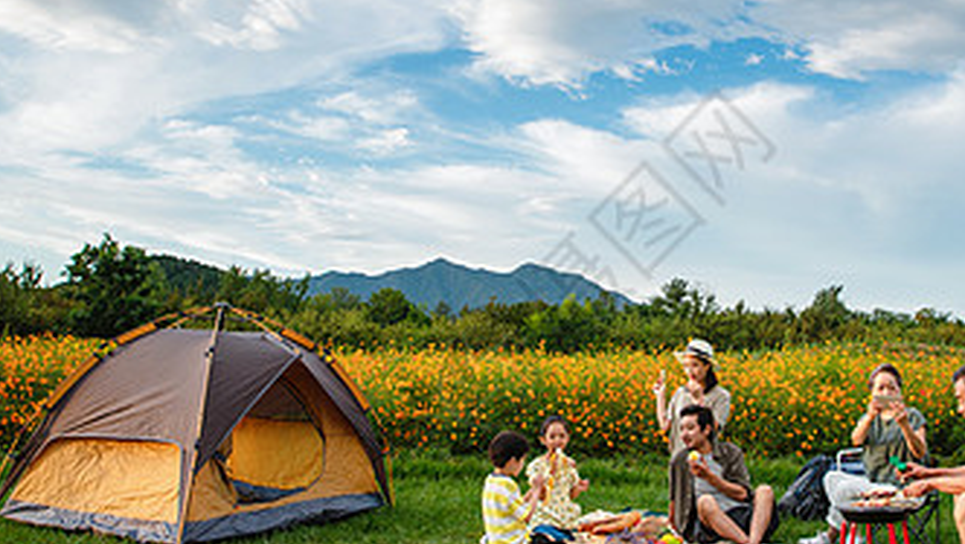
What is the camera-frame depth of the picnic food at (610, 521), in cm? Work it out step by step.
Opposite edges: (579, 524), (640, 521)
Physical size across the view ≈ 41.5 cm
Apparent size = √((640 - 579)² + (524 - 521)²) = 61 px
Focal length ≈ 920 px
Distance = focal length · physical size / apparent size = 920 · 41.5 / 61 = 625.9 cm
